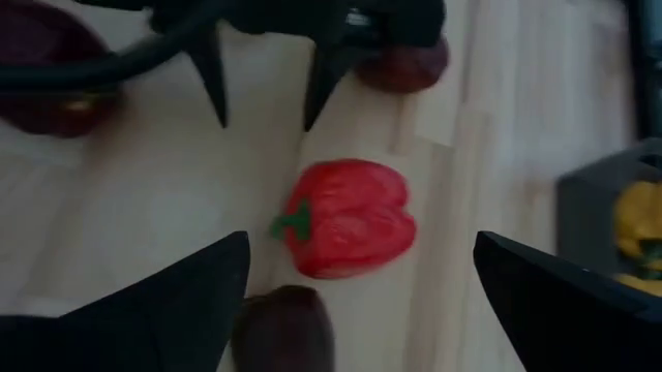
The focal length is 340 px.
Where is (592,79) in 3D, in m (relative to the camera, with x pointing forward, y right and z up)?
(0.406, 0.316, 0.135)

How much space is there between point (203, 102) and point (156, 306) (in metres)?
0.217

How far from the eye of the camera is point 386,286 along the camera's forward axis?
0.261 m

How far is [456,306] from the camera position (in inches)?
10.90

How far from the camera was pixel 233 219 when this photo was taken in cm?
23.7

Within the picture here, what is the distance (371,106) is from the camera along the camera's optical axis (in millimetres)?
296

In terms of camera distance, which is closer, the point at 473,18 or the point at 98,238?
the point at 98,238

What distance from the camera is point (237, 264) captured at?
9.5 centimetres

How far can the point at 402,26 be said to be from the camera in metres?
0.176

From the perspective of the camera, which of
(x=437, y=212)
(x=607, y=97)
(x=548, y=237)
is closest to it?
(x=437, y=212)

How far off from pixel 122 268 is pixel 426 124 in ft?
0.869

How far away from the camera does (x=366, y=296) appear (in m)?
0.255

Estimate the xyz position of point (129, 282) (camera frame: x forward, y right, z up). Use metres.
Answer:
(0.208, -0.127, -0.058)

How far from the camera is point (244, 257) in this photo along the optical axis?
0.101 metres

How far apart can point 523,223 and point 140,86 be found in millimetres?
348

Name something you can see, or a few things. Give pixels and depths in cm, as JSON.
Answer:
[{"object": "pepper", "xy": [347, 216], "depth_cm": 18.9}]

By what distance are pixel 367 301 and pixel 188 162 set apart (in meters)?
0.165

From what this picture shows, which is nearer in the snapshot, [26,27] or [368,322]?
[26,27]
